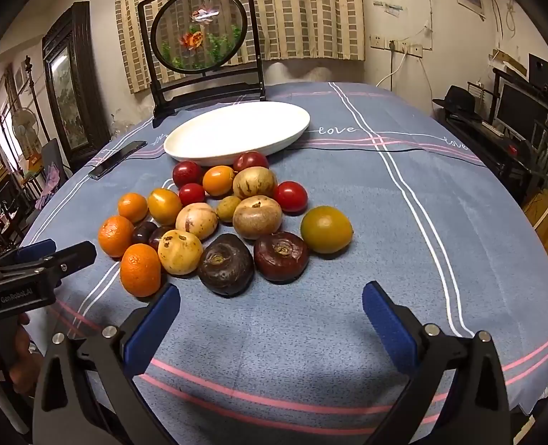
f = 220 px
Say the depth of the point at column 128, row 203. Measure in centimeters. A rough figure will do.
22 centimeters
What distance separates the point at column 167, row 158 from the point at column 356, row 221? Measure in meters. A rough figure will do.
0.32 meters
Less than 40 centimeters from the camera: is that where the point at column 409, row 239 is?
yep
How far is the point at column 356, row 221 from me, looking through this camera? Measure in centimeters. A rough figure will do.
20 centimeters
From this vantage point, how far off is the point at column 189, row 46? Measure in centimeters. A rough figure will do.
45 centimeters
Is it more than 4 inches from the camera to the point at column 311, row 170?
yep
